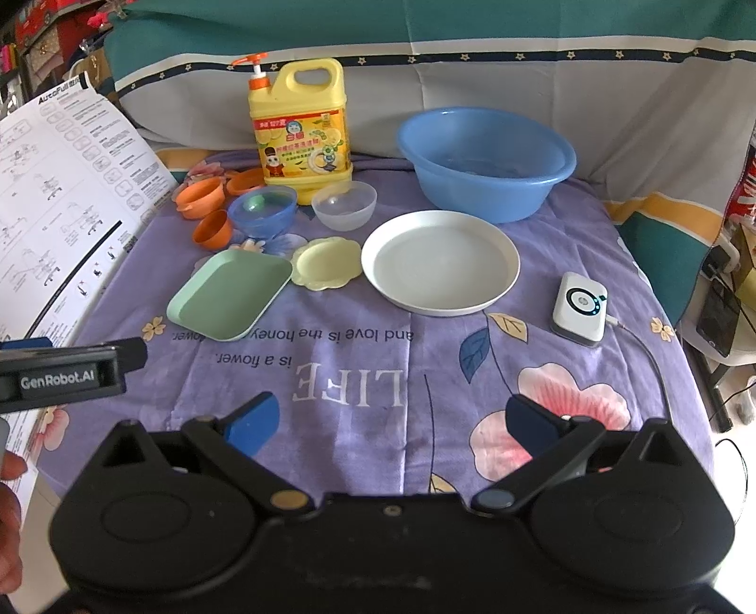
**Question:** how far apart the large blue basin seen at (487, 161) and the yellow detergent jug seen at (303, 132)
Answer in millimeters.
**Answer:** 334mm.

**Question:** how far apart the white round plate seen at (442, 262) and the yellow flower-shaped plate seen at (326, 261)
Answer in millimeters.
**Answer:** 146mm.

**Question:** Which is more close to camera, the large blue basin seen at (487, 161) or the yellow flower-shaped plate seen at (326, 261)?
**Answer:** The yellow flower-shaped plate.

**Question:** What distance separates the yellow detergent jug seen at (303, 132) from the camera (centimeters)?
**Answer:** 47.1cm.

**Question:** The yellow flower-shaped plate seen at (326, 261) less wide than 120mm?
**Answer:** Yes.

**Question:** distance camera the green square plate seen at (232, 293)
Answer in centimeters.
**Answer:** 41.1cm.

